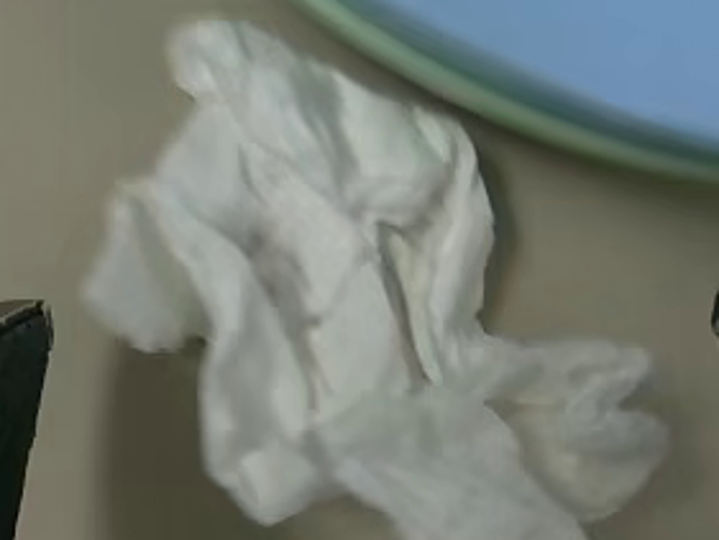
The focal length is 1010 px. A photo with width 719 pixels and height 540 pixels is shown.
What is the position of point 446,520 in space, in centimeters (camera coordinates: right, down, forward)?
(0.8, 2.5, 10.1)

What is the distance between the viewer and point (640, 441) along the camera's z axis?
4.27 inches

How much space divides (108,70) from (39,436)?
0.044 m

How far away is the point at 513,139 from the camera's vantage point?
4.81 inches

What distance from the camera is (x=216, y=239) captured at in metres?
0.104

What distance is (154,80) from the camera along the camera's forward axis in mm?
119

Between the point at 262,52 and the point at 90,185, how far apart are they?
0.026 m

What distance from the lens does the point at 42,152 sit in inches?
4.52

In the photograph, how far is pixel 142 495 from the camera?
0.344 ft

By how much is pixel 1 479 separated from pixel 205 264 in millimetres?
31

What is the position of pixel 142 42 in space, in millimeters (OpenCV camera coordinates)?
(-27, -28, 120)

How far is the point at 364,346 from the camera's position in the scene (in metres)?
0.104

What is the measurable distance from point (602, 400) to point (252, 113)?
0.155 feet

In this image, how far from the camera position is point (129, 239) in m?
0.102

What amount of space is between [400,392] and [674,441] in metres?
0.032

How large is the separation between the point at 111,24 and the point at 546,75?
0.057m

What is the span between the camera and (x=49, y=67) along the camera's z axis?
117 mm

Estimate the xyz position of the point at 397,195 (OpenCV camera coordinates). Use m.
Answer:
(0.004, -0.008, 0.108)
